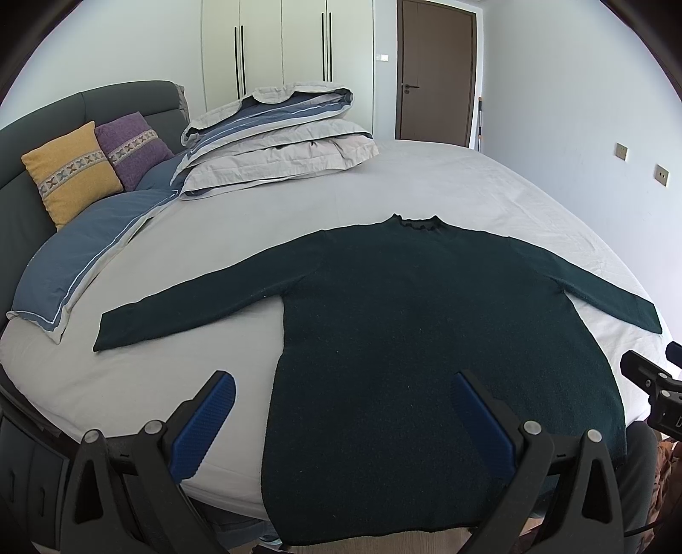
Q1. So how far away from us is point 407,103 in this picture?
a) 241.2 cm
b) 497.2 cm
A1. a) 241.2 cm

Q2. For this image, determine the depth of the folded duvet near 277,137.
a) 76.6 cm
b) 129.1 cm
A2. a) 76.6 cm

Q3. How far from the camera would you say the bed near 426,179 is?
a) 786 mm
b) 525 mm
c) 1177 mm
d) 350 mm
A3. a) 786 mm

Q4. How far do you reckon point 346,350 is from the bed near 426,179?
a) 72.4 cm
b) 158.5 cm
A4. a) 72.4 cm

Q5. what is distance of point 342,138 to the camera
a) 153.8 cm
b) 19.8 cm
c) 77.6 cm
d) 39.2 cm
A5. c) 77.6 cm

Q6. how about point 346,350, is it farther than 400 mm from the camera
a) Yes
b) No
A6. b) No

